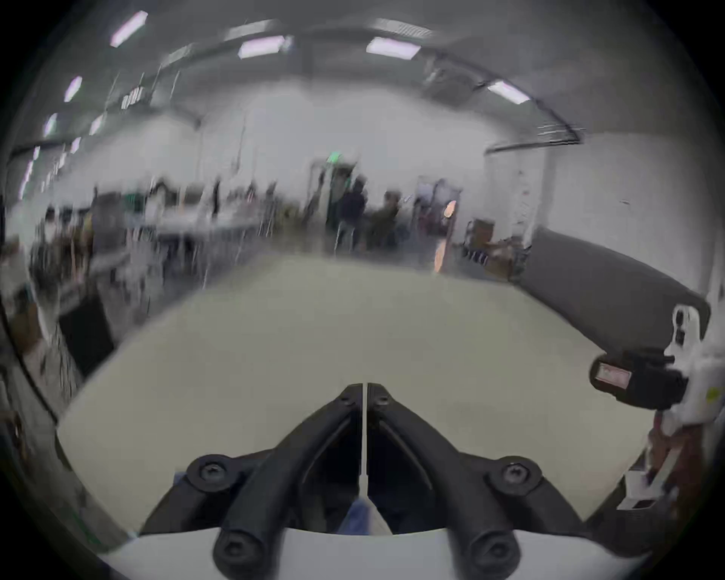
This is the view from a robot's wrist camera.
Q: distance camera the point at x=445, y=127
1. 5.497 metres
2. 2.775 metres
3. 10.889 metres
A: 1
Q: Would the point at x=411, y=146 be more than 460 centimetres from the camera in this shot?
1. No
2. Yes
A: 2
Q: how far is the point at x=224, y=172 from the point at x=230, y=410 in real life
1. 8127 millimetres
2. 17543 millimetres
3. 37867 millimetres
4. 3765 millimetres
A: 1
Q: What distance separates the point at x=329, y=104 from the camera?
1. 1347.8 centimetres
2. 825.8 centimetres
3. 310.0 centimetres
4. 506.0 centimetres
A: 4
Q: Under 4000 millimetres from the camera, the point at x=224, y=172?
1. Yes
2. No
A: 2
